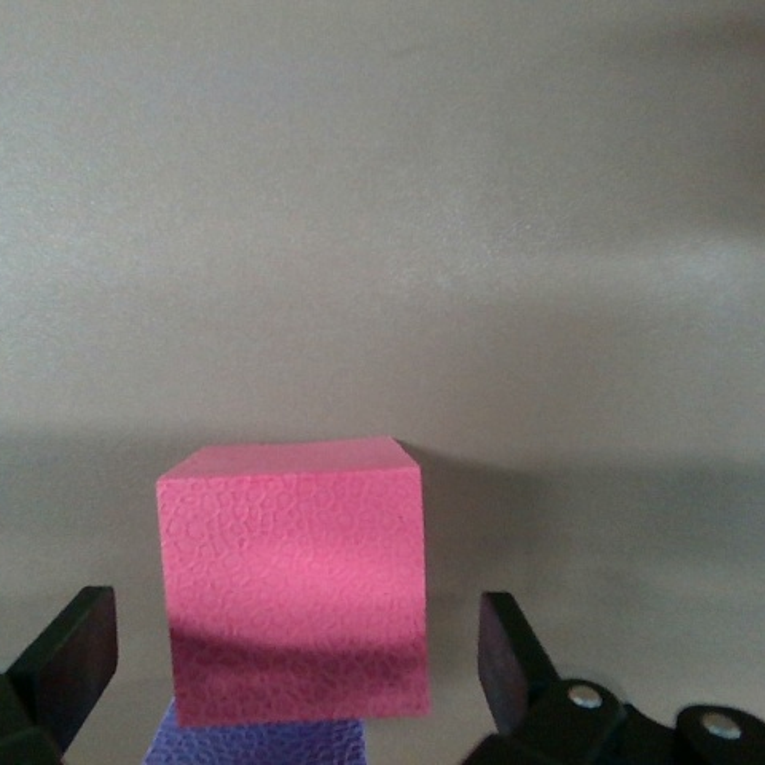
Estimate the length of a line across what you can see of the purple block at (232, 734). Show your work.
Real size ≈ 5.7 cm
Opposite edges: (155, 734), (364, 734)
Size in the image = 364 - 155 = 209 px
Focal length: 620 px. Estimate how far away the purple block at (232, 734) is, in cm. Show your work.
Depth = focal length × real size / size in the image = 620 × 5.7 / 209 = 16.9 cm
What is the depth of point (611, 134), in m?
0.194
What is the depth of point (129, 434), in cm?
19.7
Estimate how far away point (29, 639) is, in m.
0.200
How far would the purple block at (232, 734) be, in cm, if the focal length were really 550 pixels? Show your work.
Depth = focal length × real size / size in the image = 550 × 5.7 / 209 = 15.0 cm
